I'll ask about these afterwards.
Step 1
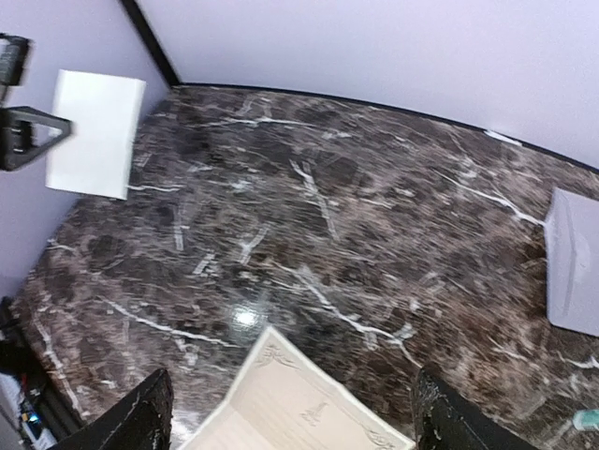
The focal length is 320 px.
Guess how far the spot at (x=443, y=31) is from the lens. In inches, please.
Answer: 15.2 in
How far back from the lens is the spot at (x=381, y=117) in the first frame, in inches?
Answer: 20.9 in
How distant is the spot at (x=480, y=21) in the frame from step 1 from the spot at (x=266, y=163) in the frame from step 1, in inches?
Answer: 16.2 in
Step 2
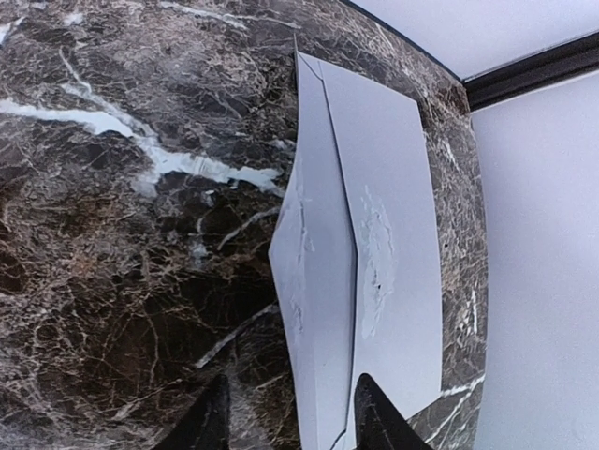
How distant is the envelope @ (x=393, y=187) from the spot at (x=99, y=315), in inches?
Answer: 6.5 in
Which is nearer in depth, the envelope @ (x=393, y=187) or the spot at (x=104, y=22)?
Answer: the spot at (x=104, y=22)
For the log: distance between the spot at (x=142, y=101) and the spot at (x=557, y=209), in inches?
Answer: 14.8 in
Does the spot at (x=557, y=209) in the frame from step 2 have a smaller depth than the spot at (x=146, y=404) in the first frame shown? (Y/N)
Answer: N
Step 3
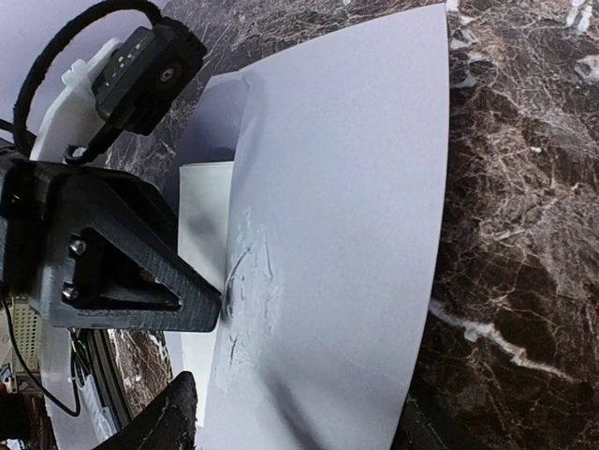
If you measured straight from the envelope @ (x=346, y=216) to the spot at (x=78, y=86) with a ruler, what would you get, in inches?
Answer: 5.0 in
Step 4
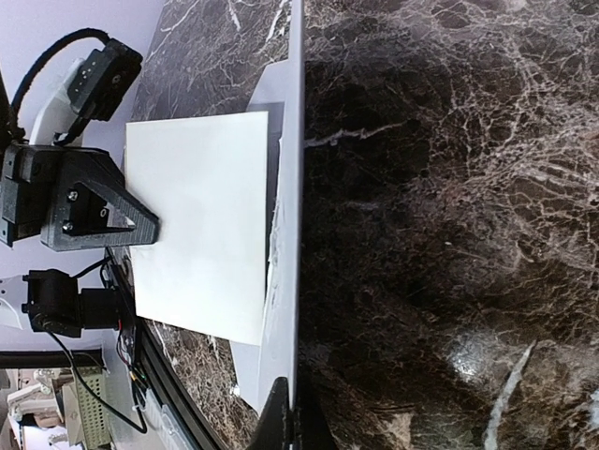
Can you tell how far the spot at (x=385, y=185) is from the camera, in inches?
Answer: 5.0 in
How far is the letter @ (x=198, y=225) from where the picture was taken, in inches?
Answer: 7.1 in
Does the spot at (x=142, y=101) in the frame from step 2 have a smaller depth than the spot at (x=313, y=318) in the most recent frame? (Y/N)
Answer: Y
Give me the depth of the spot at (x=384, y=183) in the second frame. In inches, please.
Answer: 7.0 in
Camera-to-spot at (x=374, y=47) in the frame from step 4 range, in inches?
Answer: 5.2 in
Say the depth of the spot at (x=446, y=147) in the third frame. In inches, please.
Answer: 3.5 in
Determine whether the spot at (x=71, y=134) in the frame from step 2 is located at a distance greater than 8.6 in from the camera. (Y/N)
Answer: N
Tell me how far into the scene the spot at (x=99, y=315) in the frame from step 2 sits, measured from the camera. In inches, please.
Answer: 3.8 in
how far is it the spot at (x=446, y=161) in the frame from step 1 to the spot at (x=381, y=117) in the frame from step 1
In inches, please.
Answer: 5.8 in
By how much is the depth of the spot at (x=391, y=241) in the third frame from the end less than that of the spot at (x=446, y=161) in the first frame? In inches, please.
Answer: 10.8 in
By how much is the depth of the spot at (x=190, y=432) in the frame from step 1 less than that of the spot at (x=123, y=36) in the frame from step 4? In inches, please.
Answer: 6.1 in
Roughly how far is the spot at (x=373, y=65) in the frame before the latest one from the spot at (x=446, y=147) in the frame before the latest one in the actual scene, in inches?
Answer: 2.1 in
